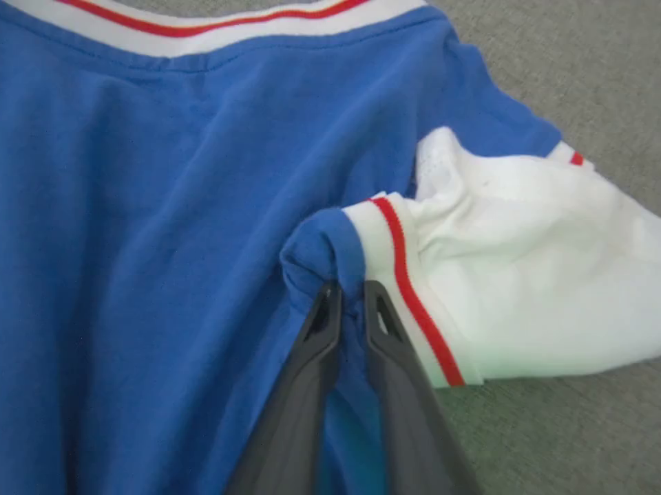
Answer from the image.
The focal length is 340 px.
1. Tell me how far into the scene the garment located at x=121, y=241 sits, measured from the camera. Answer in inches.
4.4 inches.
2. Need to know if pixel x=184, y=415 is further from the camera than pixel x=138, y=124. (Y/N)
N.
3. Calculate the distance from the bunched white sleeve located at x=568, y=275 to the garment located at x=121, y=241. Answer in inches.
5.7 inches.
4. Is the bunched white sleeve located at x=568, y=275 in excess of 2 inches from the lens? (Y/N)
Y.
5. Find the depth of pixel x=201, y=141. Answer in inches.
4.7 inches.
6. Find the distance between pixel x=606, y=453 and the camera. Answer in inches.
4.1 inches.
